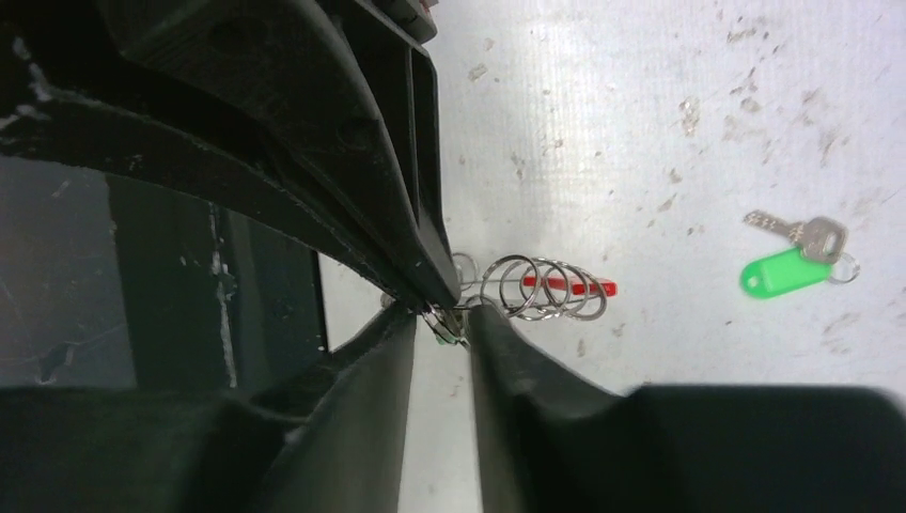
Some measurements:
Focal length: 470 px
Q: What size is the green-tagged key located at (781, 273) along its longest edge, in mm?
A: ~42 millimetres
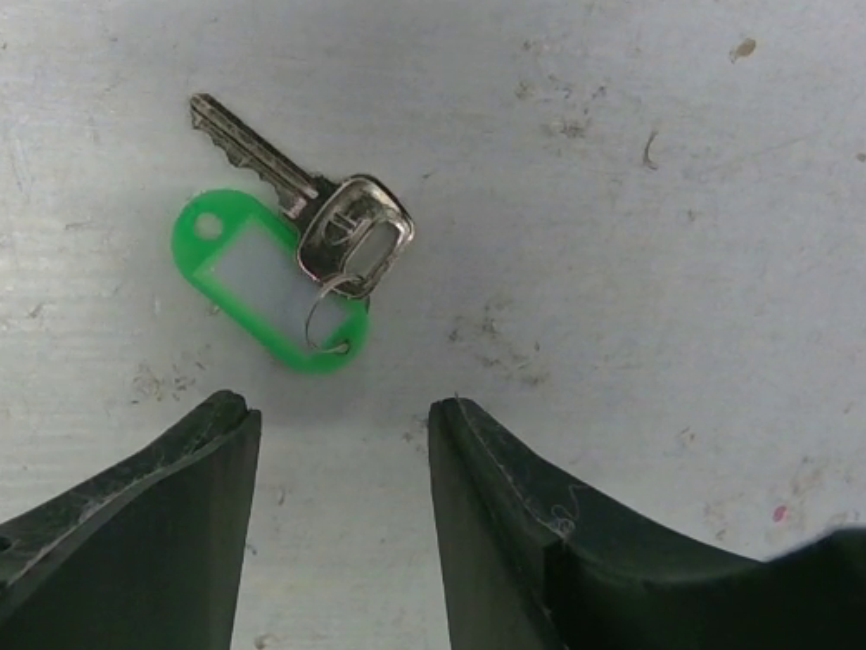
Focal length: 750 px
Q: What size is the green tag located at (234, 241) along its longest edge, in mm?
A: ~50 millimetres
